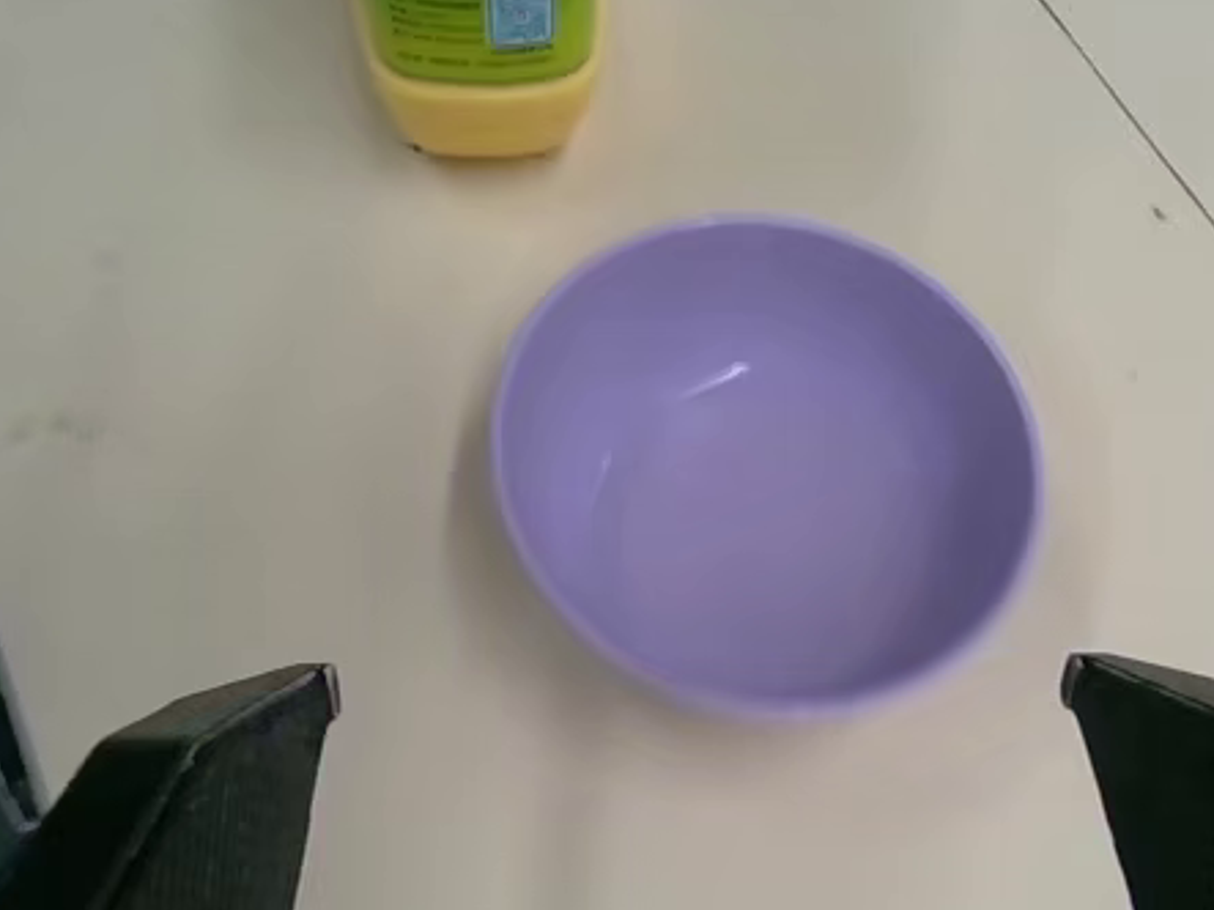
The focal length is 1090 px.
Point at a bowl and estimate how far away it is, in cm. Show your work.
Pixel: (763, 470)
Edges: (496, 492), (1036, 443)
Apparent span = sqrt((1036 - 496)^2 + (492 - 443)^2) = 542 px
Real span: about 13.2 cm
Depth = focal length * real span / apparent span = 1090 * 13.2 / 542 = 26.5 cm
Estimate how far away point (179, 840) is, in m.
0.070
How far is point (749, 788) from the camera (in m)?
0.258
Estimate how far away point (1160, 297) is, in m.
0.336
